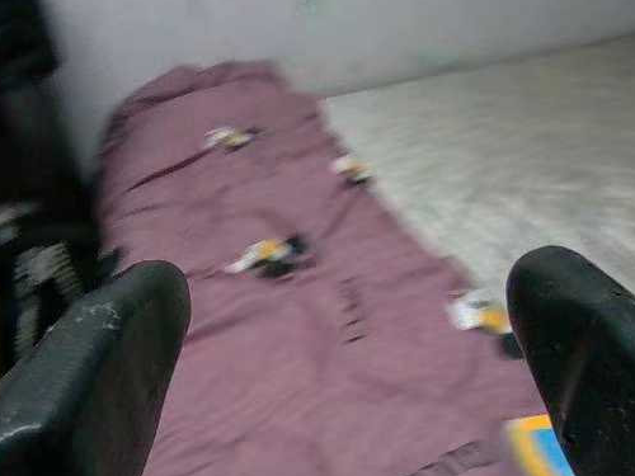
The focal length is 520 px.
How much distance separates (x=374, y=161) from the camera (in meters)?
1.032

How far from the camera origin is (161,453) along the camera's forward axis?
1.623ft

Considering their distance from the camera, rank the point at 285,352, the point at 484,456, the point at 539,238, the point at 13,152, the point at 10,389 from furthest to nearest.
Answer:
the point at 13,152
the point at 539,238
the point at 285,352
the point at 484,456
the point at 10,389

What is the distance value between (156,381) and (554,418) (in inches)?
2.63

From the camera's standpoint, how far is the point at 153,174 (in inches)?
39.53

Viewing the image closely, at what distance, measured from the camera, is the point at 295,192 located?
35.42 inches

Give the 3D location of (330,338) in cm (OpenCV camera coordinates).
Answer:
(1.5, 11.6, 59.7)

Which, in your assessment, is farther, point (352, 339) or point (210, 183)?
point (210, 183)

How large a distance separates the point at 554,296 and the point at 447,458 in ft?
1.273

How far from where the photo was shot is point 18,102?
0.944m

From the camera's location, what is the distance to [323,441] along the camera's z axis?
46.1 cm

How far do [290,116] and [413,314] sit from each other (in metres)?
0.698

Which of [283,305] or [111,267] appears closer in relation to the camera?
[283,305]

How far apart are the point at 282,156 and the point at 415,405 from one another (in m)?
0.636

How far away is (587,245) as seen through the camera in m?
0.729

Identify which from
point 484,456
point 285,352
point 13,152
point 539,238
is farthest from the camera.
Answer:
point 13,152

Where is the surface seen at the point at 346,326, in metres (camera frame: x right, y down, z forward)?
(0.033, 0.105, 0.608)

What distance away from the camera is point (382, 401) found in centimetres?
50.1

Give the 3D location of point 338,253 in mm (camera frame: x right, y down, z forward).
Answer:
(29, 22, 735)

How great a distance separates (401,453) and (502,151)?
28.60 inches

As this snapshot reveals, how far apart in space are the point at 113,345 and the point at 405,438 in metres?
0.428

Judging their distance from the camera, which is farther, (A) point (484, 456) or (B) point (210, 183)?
(B) point (210, 183)

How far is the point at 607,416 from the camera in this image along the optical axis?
0.228ft
